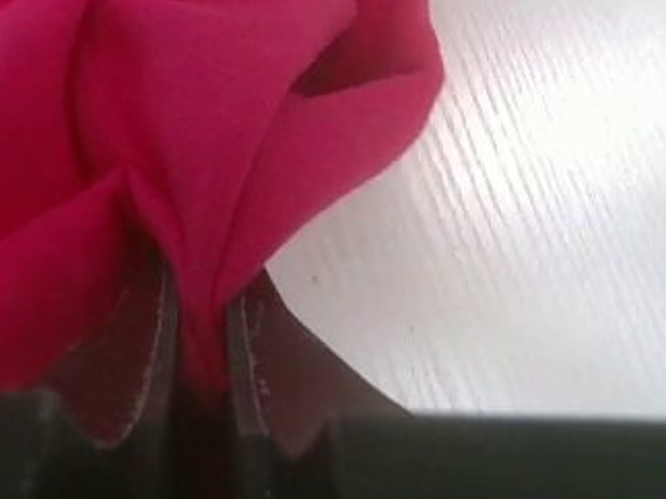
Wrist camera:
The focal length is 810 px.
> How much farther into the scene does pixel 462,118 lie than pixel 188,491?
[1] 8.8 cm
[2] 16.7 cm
[2] 16.7 cm
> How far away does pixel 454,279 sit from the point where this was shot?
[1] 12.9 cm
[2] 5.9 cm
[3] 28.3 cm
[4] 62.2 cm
[3] 28.3 cm
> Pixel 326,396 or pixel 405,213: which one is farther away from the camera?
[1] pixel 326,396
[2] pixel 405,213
[2] pixel 405,213
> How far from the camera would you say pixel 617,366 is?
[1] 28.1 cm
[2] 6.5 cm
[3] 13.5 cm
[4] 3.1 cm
[1] 28.1 cm
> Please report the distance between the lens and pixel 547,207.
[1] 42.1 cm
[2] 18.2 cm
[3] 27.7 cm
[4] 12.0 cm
[3] 27.7 cm
